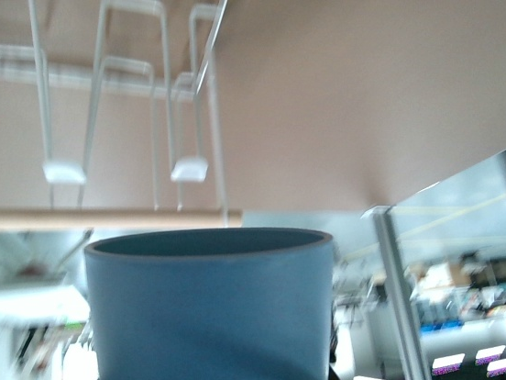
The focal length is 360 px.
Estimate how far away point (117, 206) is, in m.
0.659
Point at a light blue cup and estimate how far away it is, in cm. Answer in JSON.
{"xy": [211, 318], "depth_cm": 8.3}
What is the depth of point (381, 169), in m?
0.647
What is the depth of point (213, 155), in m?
0.515
